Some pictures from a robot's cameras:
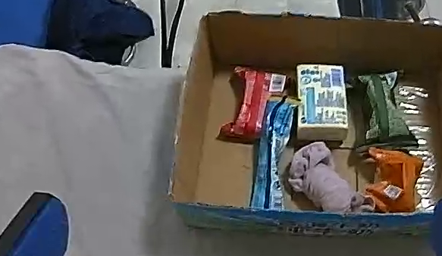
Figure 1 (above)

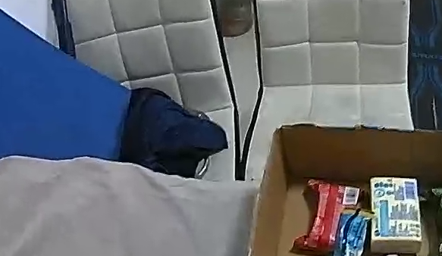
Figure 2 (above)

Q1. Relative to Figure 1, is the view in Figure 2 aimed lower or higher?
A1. higher

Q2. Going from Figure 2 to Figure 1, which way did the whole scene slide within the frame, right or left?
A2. left

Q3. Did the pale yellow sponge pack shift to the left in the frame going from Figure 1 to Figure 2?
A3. no

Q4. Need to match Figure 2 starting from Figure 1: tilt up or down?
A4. up

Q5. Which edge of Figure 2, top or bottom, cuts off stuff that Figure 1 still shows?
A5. bottom

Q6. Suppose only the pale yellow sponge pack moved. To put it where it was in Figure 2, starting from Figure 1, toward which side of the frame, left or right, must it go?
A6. right

